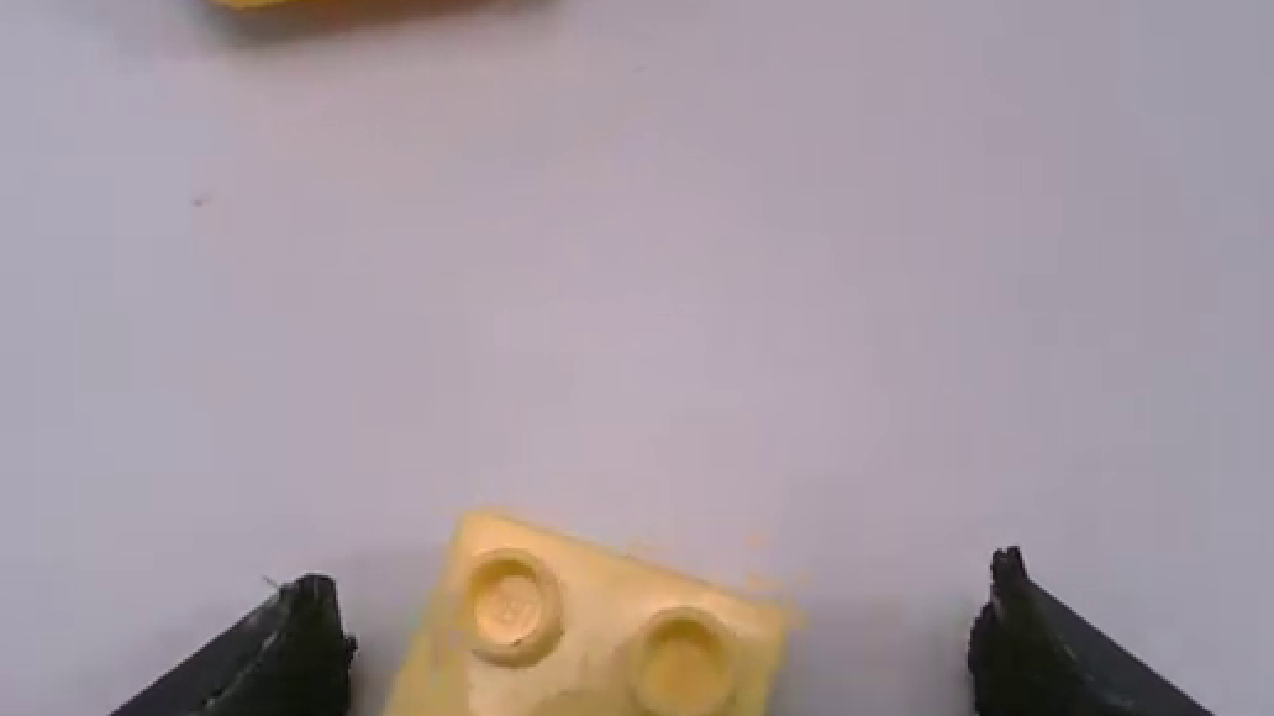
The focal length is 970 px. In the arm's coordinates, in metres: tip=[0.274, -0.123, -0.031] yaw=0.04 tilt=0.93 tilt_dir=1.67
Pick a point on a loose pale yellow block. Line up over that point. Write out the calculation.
Loose pale yellow block: at (566, 707)
Where the gripper would land: (653, 633)
Offset right in the image ~ -0.006 m
Offset up in the image ~ -0.008 m
Image right, in the arm's axes = (cos(yaw), sin(yaw)) = (cos(0.04), sin(0.04)) = (0.999, 0.040)
Image up, in the arm's axes = (-sin(yaw), cos(yaw)) = (-0.040, 0.999)
Move = offset right * image right + offset up * image up = -0.006 * (0.999, 0.040) + (-0.008) * (-0.040, 0.999) = (-0.006, -0.008) m
New position = tip + move = (0.274, -0.123) + (-0.006, -0.008) = (0.268, -0.131) m
Length of the move = sqrt((-0.006)**2 + (-0.008)**2) = 0.010 m
Lined up already (within 0.02 m)? 0.010 < 0.02, so yes
